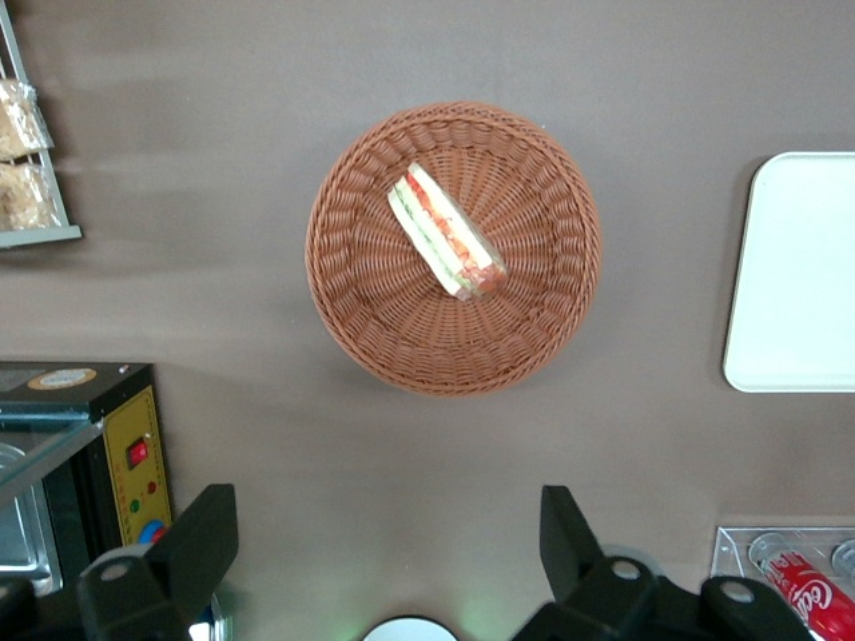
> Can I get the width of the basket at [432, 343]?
29.0 cm
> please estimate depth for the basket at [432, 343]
58.3 cm
